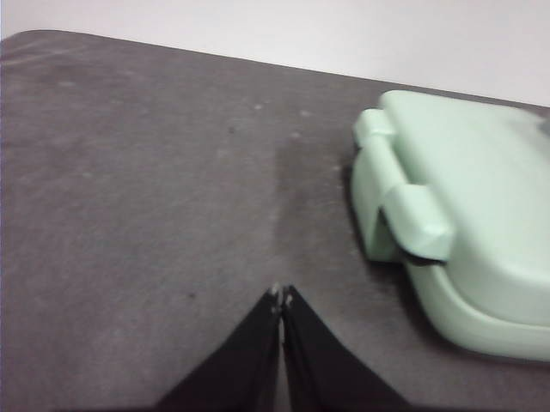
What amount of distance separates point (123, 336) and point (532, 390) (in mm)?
244

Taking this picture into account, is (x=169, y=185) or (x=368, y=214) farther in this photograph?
(x=169, y=185)

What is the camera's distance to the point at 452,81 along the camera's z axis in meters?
0.70

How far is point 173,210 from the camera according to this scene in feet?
1.04

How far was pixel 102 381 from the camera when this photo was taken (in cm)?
20.0

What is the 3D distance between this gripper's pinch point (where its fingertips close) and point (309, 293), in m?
0.15

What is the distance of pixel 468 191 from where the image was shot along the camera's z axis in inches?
9.43

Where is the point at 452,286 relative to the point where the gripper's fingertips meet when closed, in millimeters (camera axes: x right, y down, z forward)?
(93, 14, 91)

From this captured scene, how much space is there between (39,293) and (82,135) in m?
0.20

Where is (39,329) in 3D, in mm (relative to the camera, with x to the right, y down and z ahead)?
(-134, 68, 217)

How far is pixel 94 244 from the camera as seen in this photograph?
0.27 metres

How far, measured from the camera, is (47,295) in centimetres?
23.5

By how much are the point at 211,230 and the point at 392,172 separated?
142 millimetres

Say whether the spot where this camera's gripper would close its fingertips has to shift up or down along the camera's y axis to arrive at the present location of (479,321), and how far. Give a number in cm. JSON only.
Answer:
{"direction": "down", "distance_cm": 3.1}

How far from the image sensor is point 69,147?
0.37 m

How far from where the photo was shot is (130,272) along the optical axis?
0.26 metres

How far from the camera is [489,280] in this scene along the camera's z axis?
19.4 centimetres

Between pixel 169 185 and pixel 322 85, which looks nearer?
pixel 169 185

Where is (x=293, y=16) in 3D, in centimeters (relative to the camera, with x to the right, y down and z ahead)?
(1.9, -30.7, 63.3)

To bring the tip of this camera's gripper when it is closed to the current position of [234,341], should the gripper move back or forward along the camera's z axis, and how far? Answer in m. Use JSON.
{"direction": "back", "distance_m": 0.036}

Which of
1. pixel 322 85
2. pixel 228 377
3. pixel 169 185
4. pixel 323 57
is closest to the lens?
pixel 228 377

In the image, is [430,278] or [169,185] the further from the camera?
[169,185]

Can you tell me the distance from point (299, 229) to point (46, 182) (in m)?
0.21

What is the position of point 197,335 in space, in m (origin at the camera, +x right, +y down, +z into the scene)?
(-0.049, 0.076, 0.230)

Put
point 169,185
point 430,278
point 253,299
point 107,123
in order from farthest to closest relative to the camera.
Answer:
point 107,123
point 169,185
point 253,299
point 430,278

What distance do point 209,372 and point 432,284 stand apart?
18.4 cm

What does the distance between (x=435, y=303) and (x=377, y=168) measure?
0.345 feet
